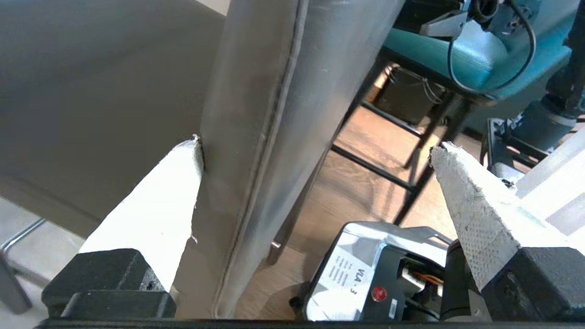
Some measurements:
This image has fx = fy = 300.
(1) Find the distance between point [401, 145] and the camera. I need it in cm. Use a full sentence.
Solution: Seen from the camera, point [401, 145] lies at a depth of 148.3 cm.
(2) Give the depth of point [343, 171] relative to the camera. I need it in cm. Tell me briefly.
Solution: The range from the camera to point [343, 171] is 122.8 cm.
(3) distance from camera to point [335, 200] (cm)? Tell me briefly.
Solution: Point [335, 200] appears at a camera distance of 110.0 cm.
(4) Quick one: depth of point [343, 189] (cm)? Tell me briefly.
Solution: The scene depth at point [343, 189] is 115.4 cm.
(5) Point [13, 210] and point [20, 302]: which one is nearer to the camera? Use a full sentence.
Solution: Looking at point [13, 210] and point [20, 302], what sits nearer the lens is point [20, 302].
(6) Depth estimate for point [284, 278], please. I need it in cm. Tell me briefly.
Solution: Measured from the camera, point [284, 278] is 83.5 cm away.
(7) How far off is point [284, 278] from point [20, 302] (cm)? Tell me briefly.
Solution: Point [20, 302] and point [284, 278] sit about 59.0 cm from each other.
